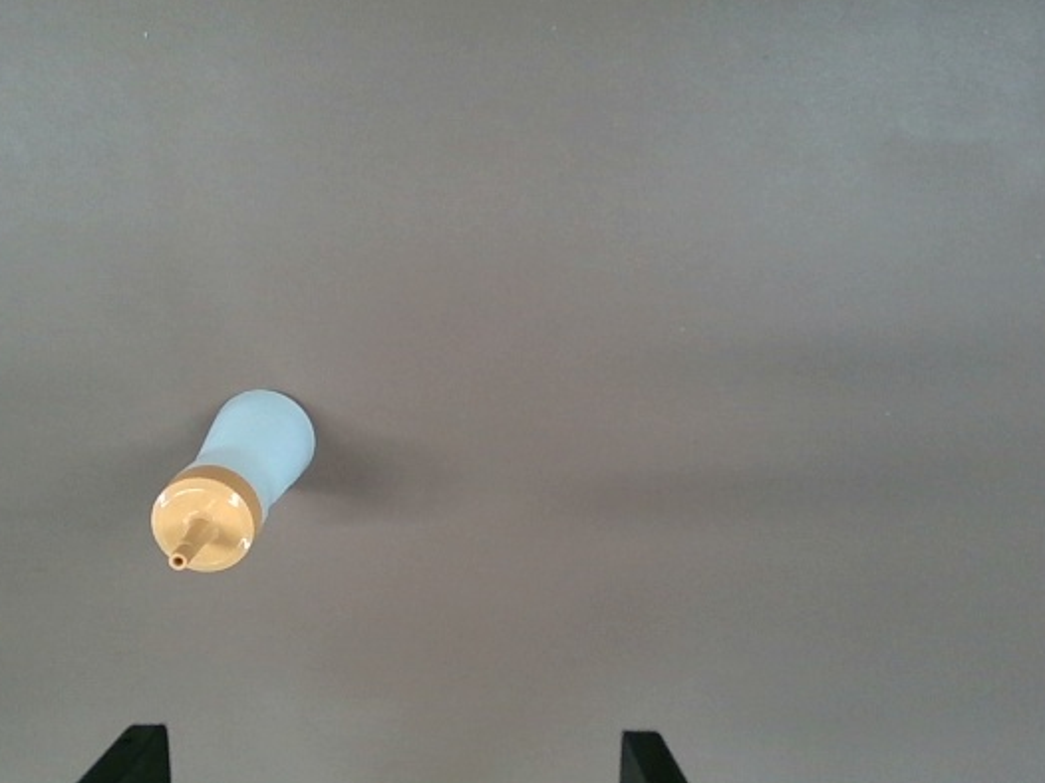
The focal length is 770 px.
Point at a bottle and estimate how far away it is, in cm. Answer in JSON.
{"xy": [211, 511], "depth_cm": 39.1}
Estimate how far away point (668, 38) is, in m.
0.47
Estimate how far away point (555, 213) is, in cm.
49.7
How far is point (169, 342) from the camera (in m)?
0.52
